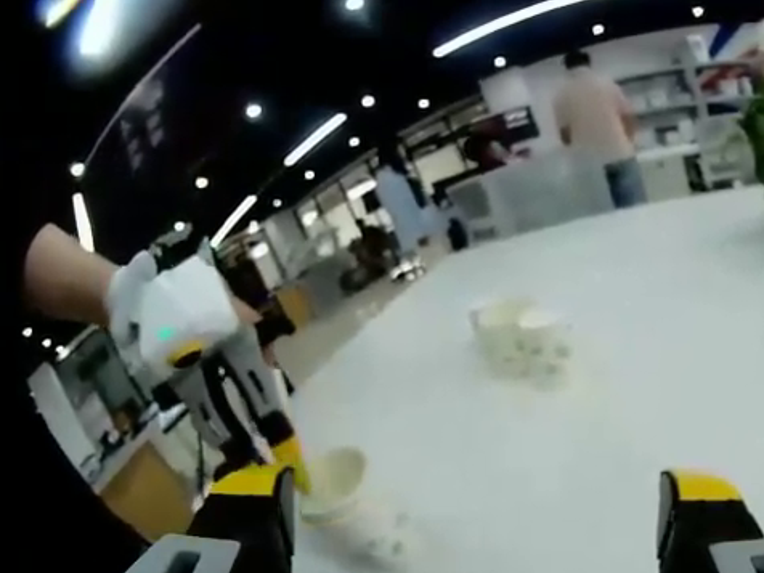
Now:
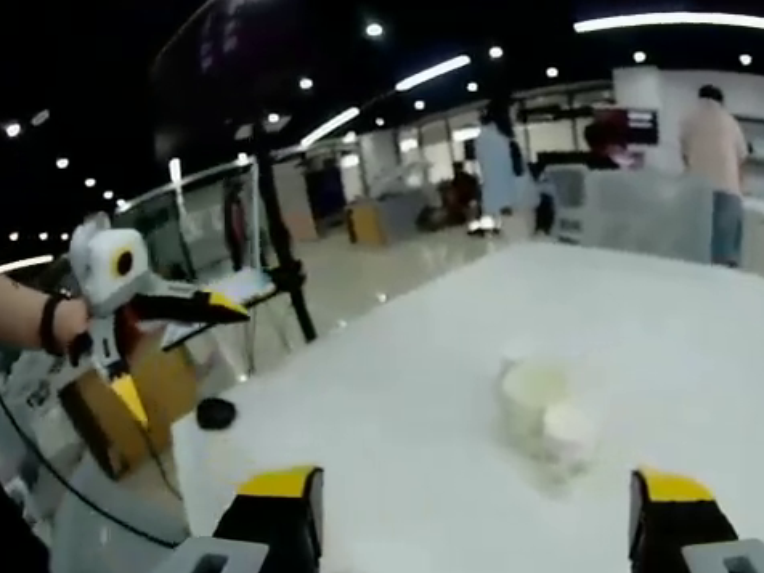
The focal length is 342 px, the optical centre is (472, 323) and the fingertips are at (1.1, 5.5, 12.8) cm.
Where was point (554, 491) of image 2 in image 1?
[547, 384]
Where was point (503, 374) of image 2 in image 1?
[475, 321]
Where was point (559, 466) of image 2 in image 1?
[544, 354]
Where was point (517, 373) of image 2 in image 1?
[487, 311]
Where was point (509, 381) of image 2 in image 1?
[482, 318]
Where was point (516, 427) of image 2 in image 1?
[499, 354]
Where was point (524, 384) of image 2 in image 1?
[494, 314]
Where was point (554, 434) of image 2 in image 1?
[530, 326]
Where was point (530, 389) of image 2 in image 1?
[501, 315]
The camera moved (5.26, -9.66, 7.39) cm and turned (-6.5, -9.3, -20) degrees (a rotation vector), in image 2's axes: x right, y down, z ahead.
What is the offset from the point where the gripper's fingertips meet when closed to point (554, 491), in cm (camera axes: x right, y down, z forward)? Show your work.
Match in image 1: (547, 384)
Lens distortion: too large to triangulate
Depth by eye ≈ 30.2 cm
Right of the camera ≈ 8.1 cm
Down from the camera ≈ 16.7 cm
Offset = (right, down, depth) − fingertips = (8.1, 16.7, 30.2) − (1.1, 5.5, 12.8) = (7.0, 11.2, 17.4) cm
Between the fingers? no
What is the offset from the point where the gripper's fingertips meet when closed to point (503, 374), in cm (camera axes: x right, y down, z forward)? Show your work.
Match in image 1: (475, 321)
Lens distortion: small
With the camera's turn undone = (475, 321) rotated by (6.5, 9.3, 20) degrees = (538, 293)
Disparity in y = 293 − 374 = -81 px
Pixels from centre = 293 − 323 = -30 px
Depth = (focal length × move down − pixels from centre × move ahead) / disparity = (342 × (-9.66) − (-30) × 7.39) / (-81) = (-3303.72 − (-221.7)) / (-81) = -3082.02 / (-81) = 38.0 cm
Right of the camera = (x − centre x) × depth / focal length = (503 − 472) × 38.0 / 342 = 3.4 cm
Down from the camera = (y − centre y) × depth / focal length = (374 − 323) × 38.0 / 342 = 5.7 cm
Offset = (right, down, depth) − fingertips = (3.4, 5.7, 38.0) − (1.1, 5.5, 12.8) = (2.3, 0.2, 25.2) cm
Between the fingers? no
